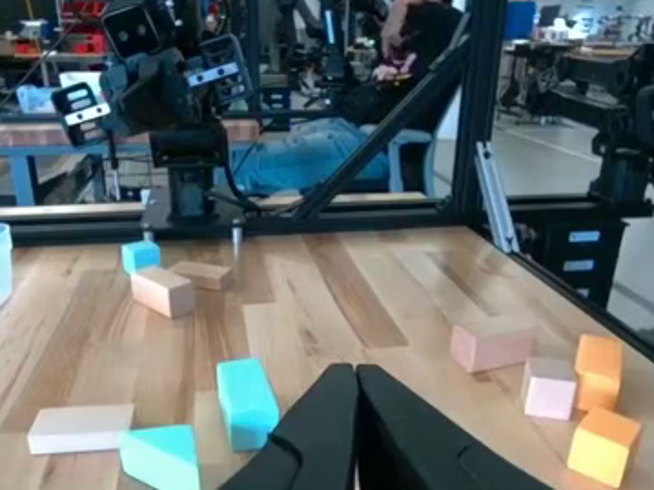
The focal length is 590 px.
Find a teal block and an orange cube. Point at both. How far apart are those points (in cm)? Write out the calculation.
Teal block: pixel (157, 449), depth ~ 32.3 cm
Orange cube: pixel (607, 432), depth ~ 34.0 cm
Offset across the image ~ 25.6 cm
Depth offset = 34.0 - 32.3 = 1.7 cm
Distance = sqrt(offset across the image**2 + depth offset**2) = sqrt(25.6**2 + 1.7**2) = 25.7 cm
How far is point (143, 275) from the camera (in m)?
0.557
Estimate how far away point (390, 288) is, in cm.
60.1
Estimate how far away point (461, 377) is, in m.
0.448
